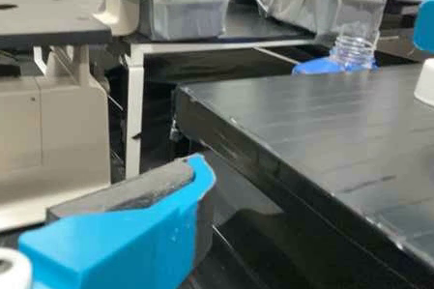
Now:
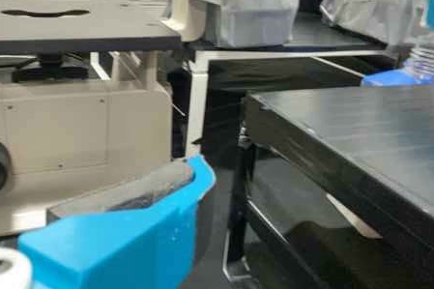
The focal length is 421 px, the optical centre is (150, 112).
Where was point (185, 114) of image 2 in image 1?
[123, 109]
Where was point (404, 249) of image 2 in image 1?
[318, 234]
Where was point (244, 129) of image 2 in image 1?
[174, 121]
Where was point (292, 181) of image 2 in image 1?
[232, 170]
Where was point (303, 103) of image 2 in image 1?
[230, 94]
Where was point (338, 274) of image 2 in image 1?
[274, 258]
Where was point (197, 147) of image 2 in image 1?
[137, 142]
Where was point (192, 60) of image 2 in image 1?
[128, 54]
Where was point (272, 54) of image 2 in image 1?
[207, 46]
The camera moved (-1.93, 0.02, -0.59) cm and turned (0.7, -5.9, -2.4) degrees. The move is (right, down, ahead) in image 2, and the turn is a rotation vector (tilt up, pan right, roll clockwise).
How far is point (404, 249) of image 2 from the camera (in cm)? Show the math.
Match in image 1: (318, 234)
Lens distortion: small
Without the rotation = (318, 234) rotated by (-0.7, 5.9, 2.4) degrees = (366, 254)
Shift in x = 366 − 404 = -38 px
Pixels from centre = 366 − 150 = 216 px
Depth = (focal length × move right − pixels from centre × move ahead) / shift = (421 × (-1.93) − 216 × (-0.59)) / (-38) = (-812.53 − (-127.44)) / (-38) = -685.09 / (-38) = 18.0 cm
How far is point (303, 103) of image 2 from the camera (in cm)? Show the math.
Match in image 1: (230, 94)
Lens distortion: small
Without the rotation = (230, 94) rotated by (-0.7, 5.9, 2.4) degrees = (277, 103)
Shift in x = 277 − 303 = -26 px
Pixels from centre = 277 − 150 = 127 px
Depth = (focal length × move right − pixels from centre × move ahead) / shift = (421 × (-1.93) − 127 × (-0.59)) / (-26) = (-812.53 − (-74.93)) / (-26) = -737.6 / (-26) = 28.4 cm
